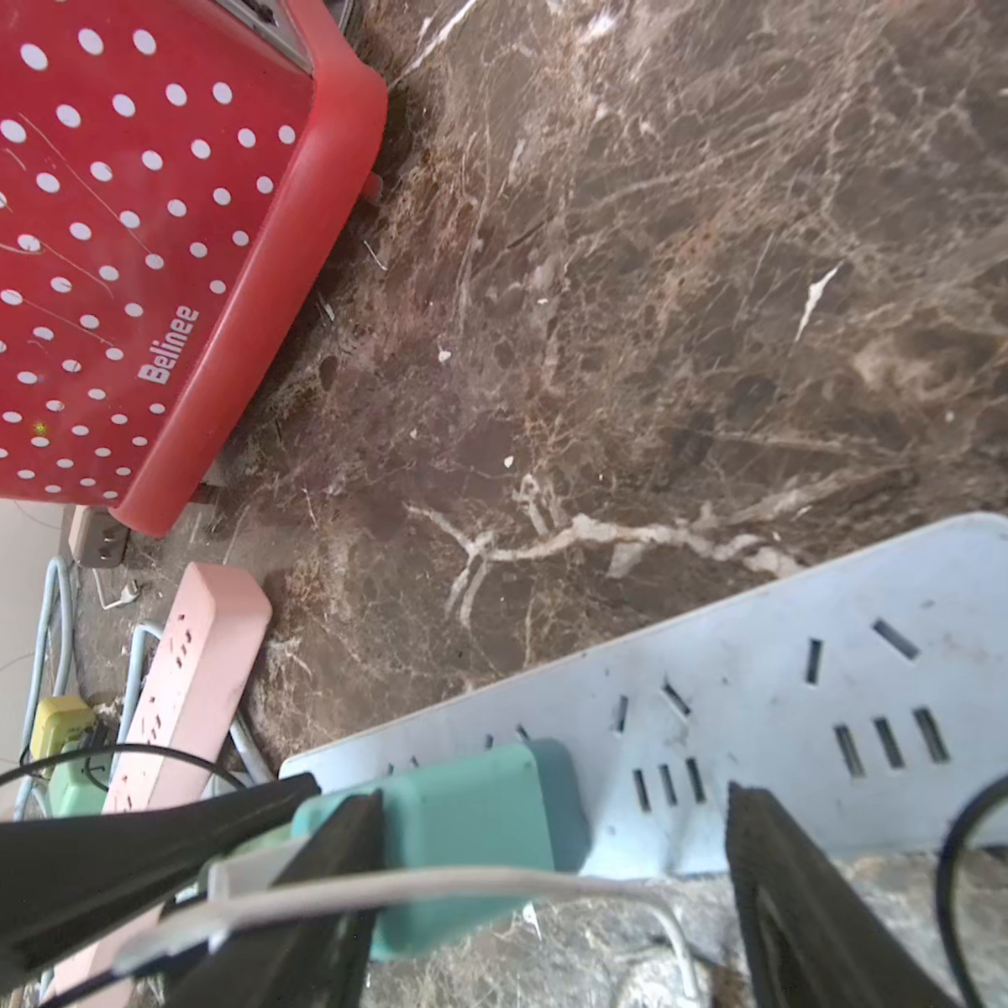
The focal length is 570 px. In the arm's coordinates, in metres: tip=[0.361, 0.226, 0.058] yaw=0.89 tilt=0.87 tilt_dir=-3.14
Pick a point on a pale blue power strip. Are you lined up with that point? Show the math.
Pale blue power strip: pixel (889, 679)
Where the gripper would land if lowered straight down: (686, 760)
Offset right in the picture ≈ 0.044 m
Offset up in the picture ≈ 0.020 m
Picture right, in the arm's axes = (cos(yaw), sin(yaw)) = (cos(0.89), sin(0.89)) = (0.629, 0.777)
Picture up, in the arm's axes = (-sin(yaw), cos(yaw)) = (-0.777, 0.629)
Move = offset right * picture right + offset up * picture up = 0.044 * (0.629, 0.777) + 0.020 * (-0.777, 0.629) = (0.012, 0.047) m
Target = tip + move = (0.361, 0.226) + (0.012, 0.047) = (0.373, 0.273) m
Length of the move = sqrt(0.012^2 + 0.047^2) = 0.049 m
Lined up (within 0.02 m)? 0.049 >= 0.02, so no
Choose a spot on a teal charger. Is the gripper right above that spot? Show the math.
Teal charger: pixel (472, 819)
Where the gripper would land if lowered straight down: (686, 760)
Offset right in the picture ≈ -0.020 m
Offset up in the picture ≈ -0.004 m
Picture right, in the arm's axes = (cos(yaw), sin(yaw)) = (cos(0.89), sin(0.89)) = (0.629, 0.777)
Picture up, in the arm's axes = (-sin(yaw), cos(yaw)) = (-0.777, 0.629)
Move = offset right * picture right + offset up * picture up = -0.020 * (0.629, 0.777) + (-0.004) * (-0.777, 0.629) = (-0.009, -0.018) m
Target = tip + move = (0.361, 0.226) + (-0.009, -0.018) = (0.352, 0.208) m
Length of the move = sqrt((-0.009)^2 + (-0.018)^2) = 0.02012 m
Lined up (within 0.02 m)? 0.02012 >= 0.02, so no
